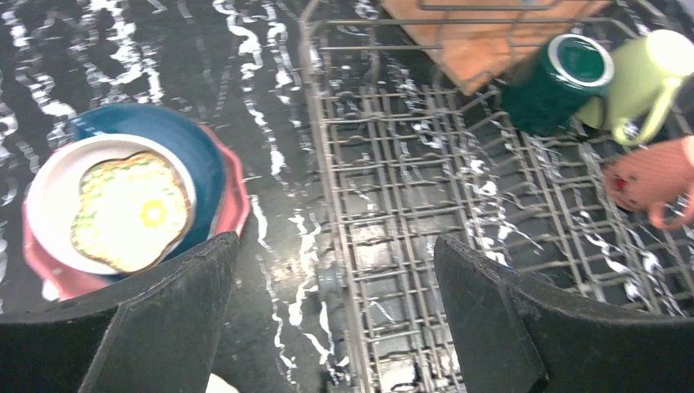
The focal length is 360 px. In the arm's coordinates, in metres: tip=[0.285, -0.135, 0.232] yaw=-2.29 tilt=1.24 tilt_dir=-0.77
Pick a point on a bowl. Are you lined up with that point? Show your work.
Bowl: pixel (54, 204)
Spot straight below the gripper: (305, 293)
Offset right in the picture ≈ -0.198 m
Offset up in the picture ≈ 0.054 m
Picture right, in the arm's axes = (cos(yaw), sin(yaw)) = (cos(-2.29), sin(-2.29)) = (-0.659, -0.752)
Picture up, in the arm's axes = (-sin(yaw), cos(yaw)) = (0.752, -0.659)
Move = offset right · picture right + offset up · picture up = -0.198 · (-0.659, -0.752) + 0.054 · (0.752, -0.659) = (0.171, 0.113) m
Goal = tip + move = (0.285, -0.135) + (0.171, 0.113) = (0.456, -0.022) m
Length of the move = √(0.171² + 0.113²) = 0.205 m
Lined up (within 0.02 m)? 0.205 ≥ 0.02, so no
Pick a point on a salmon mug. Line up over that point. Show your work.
Salmon mug: pixel (649, 176)
Spot straight below the gripper: (305, 293)
Offset right in the picture ≈ 0.367 m
Offset up in the picture ≈ 0.124 m
Picture right, in the arm's axes = (cos(yaw), sin(yaw)) = (cos(-2.29), sin(-2.29)) = (-0.659, -0.752)
Picture up, in the arm's axes = (-sin(yaw), cos(yaw)) = (0.752, -0.659)
Move = offset right · picture right + offset up · picture up = 0.367 · (-0.659, -0.752) + 0.124 · (0.752, -0.659) = (-0.149, -0.358) m
Goal = tip + move = (0.285, -0.135) + (-0.149, -0.358) = (0.136, -0.493) m
Length of the move = √((-0.149)² + (-0.358)²) = 0.388 m
Lined up before the move (within 0.02 m)? 0.388 ≥ 0.02, so no
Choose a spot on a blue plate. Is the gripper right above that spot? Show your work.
Blue plate: pixel (150, 122)
Spot straight below the gripper: (305, 293)
Offset right in the picture ≈ -0.155 m
Offset up in the picture ≈ 0.148 m
Picture right, in the arm's axes = (cos(yaw), sin(yaw)) = (cos(-2.29), sin(-2.29)) = (-0.659, -0.752)
Picture up, in the arm's axes = (-sin(yaw), cos(yaw)) = (0.752, -0.659)
Move = offset right · picture right + offset up · picture up = -0.155 · (-0.659, -0.752) + 0.148 · (0.752, -0.659) = (0.213, 0.019) m
Goal = tip + move = (0.285, -0.135) + (0.213, 0.019) = (0.498, -0.116) m
Length of the move = √(0.213² + 0.019²) = 0.214 m
Lined up (within 0.02 m)? 0.214 ≥ 0.02, so no
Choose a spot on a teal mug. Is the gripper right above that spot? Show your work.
Teal mug: pixel (562, 77)
Spot straight below the gripper: (305, 293)
Offset right in the picture ≈ 0.254 m
Offset up in the picture ≈ 0.213 m
Picture right, in the arm's axes = (cos(yaw), sin(yaw)) = (cos(-2.29), sin(-2.29)) = (-0.659, -0.752)
Picture up, in the arm's axes = (-sin(yaw), cos(yaw)) = (0.752, -0.659)
Move = offset right · picture right + offset up · picture up = 0.254 · (-0.659, -0.752) + 0.213 · (0.752, -0.659) = (-0.007, -0.331) m
Goal = tip + move = (0.285, -0.135) + (-0.007, -0.331) = (0.278, -0.466) m
Length of the move = √((-0.007)² + (-0.331)²) = 0.331 m
Lined up (within 0.02 m)? 0.331 ≥ 0.02, so no
